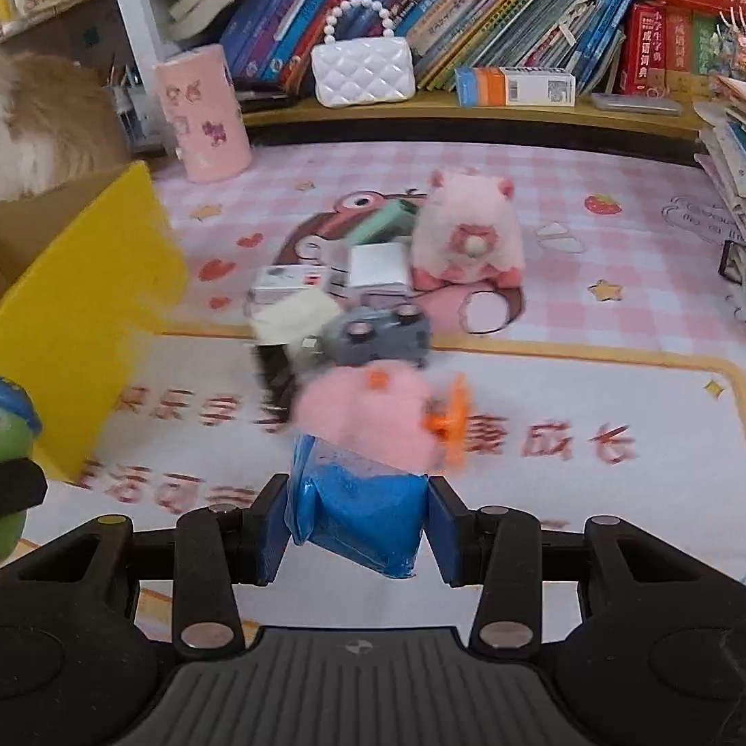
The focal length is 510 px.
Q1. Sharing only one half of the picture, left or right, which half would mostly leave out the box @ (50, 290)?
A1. right

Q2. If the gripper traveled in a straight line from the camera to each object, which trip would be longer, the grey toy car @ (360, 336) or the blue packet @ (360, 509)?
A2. the grey toy car

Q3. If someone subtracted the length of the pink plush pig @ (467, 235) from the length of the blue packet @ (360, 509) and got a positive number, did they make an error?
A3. yes

